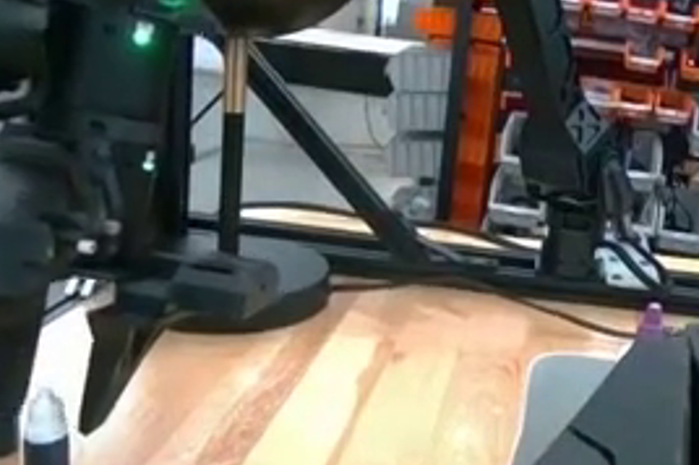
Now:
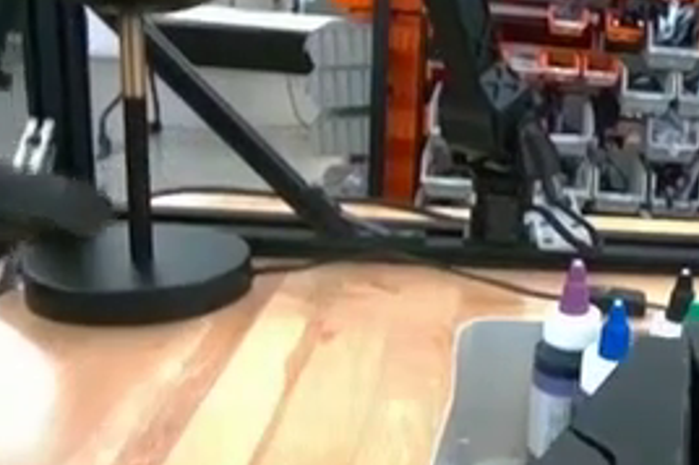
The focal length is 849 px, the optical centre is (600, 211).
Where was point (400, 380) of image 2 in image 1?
[466, 405]
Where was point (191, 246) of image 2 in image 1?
[274, 260]
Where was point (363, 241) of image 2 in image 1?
[437, 266]
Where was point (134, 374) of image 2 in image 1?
[213, 381]
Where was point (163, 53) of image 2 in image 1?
[262, 74]
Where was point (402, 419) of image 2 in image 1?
[468, 444]
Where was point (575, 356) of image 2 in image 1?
hidden
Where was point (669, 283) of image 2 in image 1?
out of view
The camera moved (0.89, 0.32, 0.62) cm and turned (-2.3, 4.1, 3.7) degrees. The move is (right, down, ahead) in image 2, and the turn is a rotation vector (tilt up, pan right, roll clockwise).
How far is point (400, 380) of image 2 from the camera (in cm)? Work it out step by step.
Same point in image 1: (466, 405)
Lens distortion: small
Corrected for the turn = (466, 405) rotated by (2.3, -4.1, -3.7) degrees = (416, 382)
Shift in x = 416 - 400 = 16 px
Pixels from centre = 416 - 600 = -184 px
Depth = (focal length × move right - pixels from centre × move ahead) / shift = (849 × 0.89 - (-184) × 0.62) / 16 = (755.61 - (-114.08)) / 16 = 869.69 / 16 = 54.4 cm
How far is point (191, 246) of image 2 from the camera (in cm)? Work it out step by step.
Same point in image 1: (274, 260)
Lens distortion: small
Corrected for the turn = (274, 260) rotated by (2.3, -4.1, -3.7) degrees = (206, 250)
Shift in x = 206 - 191 = 15 px
Pixels from centre = 206 - 600 = -394 px
Depth = (focal length × move right - pixels from centre × move ahead) / shift = (849 × 0.89 - (-394) × 0.62) / 15 = (755.61 - (-244.28)) / 15 = 999.89 / 15 = 66.7 cm
